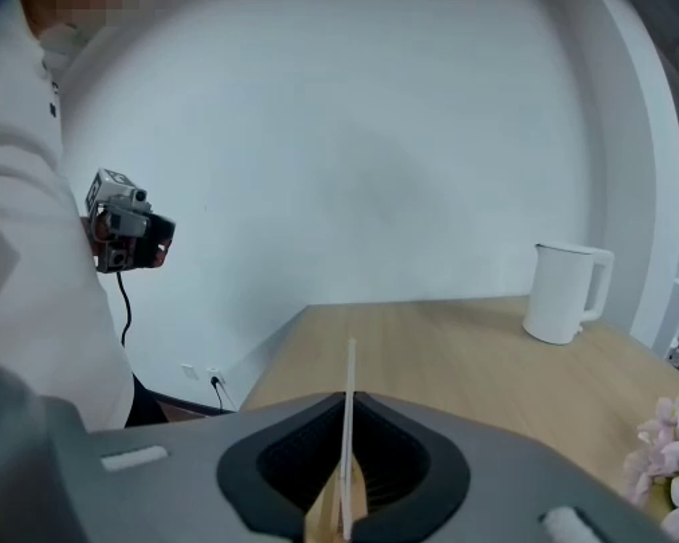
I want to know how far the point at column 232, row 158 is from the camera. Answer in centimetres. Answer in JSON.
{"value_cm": 63.1}
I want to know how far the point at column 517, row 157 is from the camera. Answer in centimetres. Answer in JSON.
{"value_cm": 50.0}
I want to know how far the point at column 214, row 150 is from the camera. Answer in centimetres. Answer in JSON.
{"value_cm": 63.1}
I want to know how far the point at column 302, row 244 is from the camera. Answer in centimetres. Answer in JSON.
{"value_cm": 66.9}
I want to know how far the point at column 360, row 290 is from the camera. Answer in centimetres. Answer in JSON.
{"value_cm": 67.9}
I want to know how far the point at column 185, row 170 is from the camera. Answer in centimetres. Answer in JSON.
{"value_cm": 66.4}
